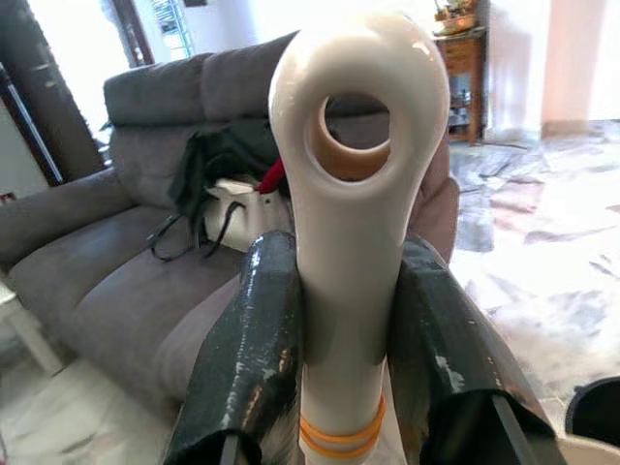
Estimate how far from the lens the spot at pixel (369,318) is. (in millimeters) 79 mm
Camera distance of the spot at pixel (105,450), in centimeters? 105.1 cm
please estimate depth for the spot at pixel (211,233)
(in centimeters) 103.5 cm
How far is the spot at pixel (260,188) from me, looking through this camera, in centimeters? 85.2 cm
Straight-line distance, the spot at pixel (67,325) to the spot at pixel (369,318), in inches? 43.5 in
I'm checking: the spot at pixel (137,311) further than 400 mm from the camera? yes
